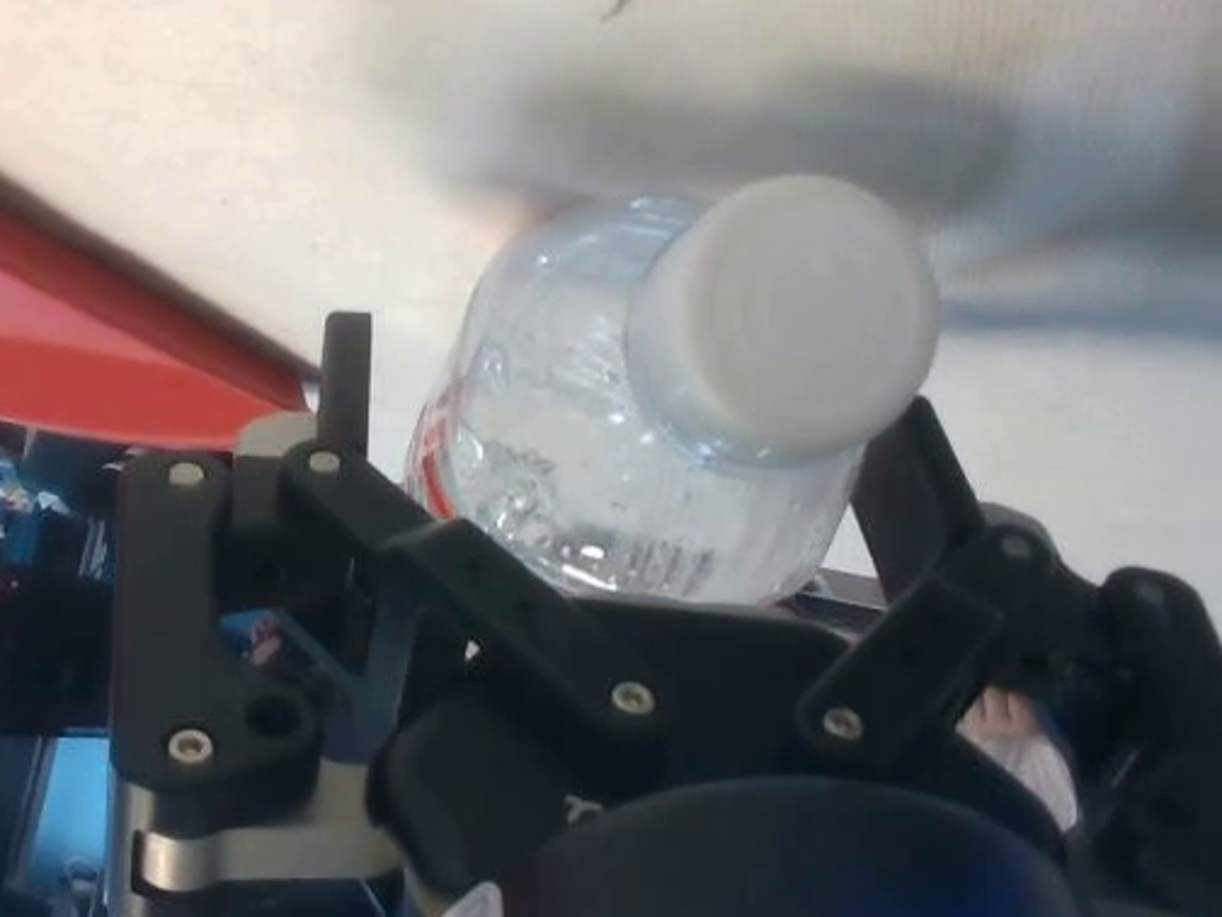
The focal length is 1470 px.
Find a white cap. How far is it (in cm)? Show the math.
Position in the image: (781, 326)
Opposite edges: (784, 178), (784, 452)
Apparent size = 452 - 178 = 274 px
True size ≈ 3.3 cm
Distance = focal length × true size / apparent size = 1470 × 3.3 / 274 = 17.7 cm
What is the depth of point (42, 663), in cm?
305.6
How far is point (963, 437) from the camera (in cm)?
34.6
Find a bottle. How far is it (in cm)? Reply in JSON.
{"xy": [675, 374], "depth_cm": 18.3}
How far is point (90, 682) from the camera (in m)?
3.219
